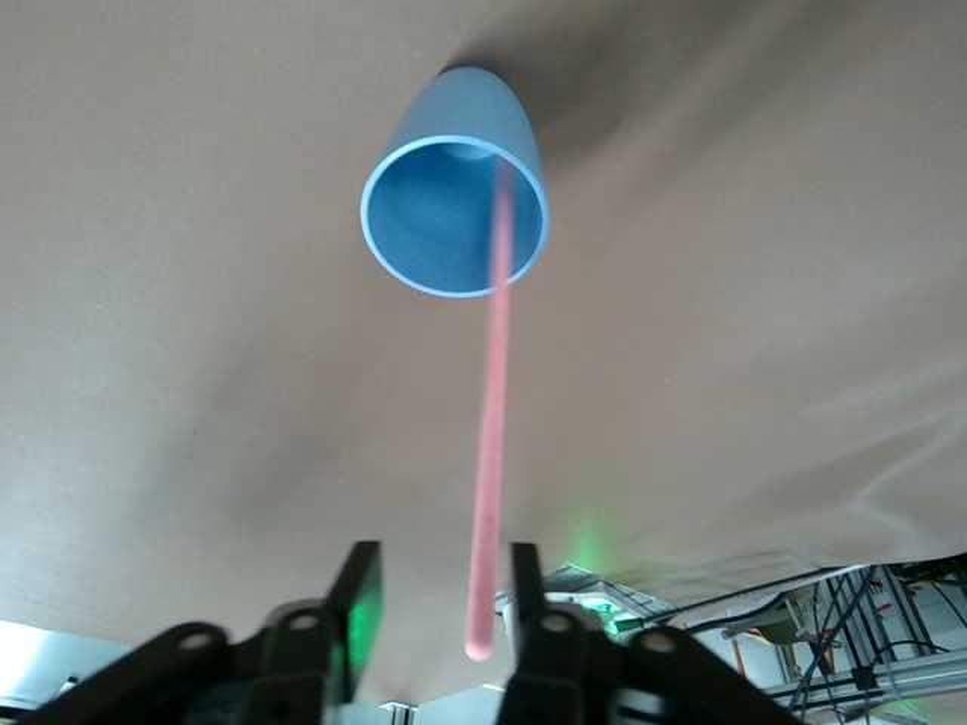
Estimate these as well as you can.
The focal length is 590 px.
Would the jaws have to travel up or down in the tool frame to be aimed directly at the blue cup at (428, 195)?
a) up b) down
a
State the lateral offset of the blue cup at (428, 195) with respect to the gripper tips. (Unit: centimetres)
Left: 1.8 cm
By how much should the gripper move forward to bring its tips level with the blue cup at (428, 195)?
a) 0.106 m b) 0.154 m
b
